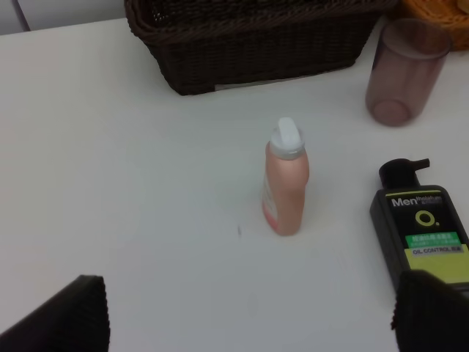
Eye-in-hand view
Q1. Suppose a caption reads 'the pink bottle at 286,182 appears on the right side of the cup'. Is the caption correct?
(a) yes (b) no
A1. b

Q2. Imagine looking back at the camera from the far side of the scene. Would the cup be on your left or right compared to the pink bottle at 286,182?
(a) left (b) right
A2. a

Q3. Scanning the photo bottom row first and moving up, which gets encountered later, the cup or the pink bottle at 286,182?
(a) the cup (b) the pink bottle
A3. a

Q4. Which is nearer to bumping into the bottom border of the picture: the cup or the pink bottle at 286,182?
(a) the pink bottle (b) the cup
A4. a

